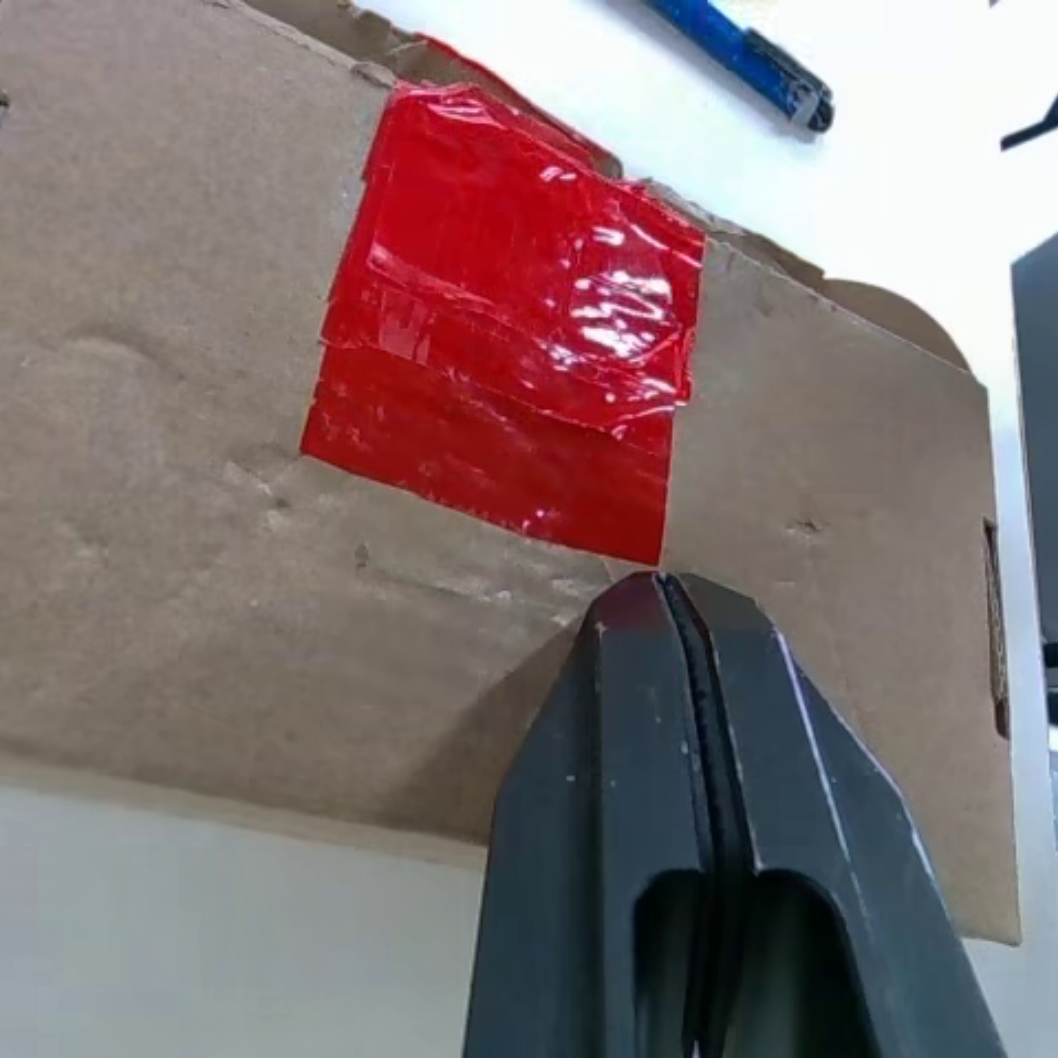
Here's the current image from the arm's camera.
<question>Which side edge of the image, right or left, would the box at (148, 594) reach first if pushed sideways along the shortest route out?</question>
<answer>left</answer>
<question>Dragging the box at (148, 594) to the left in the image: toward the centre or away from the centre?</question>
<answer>away from the centre</answer>
